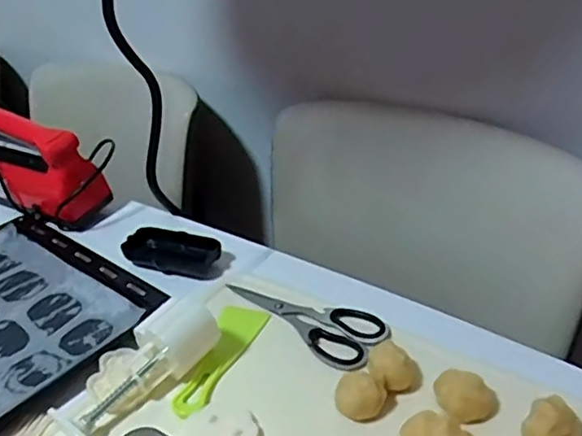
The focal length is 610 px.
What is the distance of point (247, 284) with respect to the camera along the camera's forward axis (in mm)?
643

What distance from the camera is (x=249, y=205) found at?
110.2 cm

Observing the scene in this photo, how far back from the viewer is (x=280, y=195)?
36.74 inches

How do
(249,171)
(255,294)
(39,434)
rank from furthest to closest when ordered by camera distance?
(249,171)
(255,294)
(39,434)

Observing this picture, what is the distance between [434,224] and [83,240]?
444mm

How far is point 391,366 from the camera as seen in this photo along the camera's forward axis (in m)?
0.498

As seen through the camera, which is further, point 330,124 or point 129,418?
point 330,124

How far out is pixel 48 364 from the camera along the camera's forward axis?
1.833ft

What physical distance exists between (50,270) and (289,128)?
37.0cm

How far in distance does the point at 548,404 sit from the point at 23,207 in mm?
652

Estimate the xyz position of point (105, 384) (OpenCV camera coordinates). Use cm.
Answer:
(-15.8, 14.2, 51.6)

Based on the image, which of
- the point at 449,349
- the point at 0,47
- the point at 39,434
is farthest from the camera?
the point at 0,47

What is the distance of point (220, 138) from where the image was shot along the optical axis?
3.448 feet

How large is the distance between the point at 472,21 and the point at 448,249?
0.308 m

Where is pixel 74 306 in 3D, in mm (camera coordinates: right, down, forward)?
(-225, 92, 627)

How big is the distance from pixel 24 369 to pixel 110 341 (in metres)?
0.080

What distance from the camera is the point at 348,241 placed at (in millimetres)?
913

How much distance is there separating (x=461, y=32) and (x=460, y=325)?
47.2 cm

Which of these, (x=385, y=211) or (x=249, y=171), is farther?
(x=249, y=171)

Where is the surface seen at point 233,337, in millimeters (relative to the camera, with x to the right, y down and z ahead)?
(-54, 111, 571)

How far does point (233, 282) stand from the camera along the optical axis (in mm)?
647

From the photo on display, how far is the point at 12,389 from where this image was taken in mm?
536

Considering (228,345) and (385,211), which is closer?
(228,345)
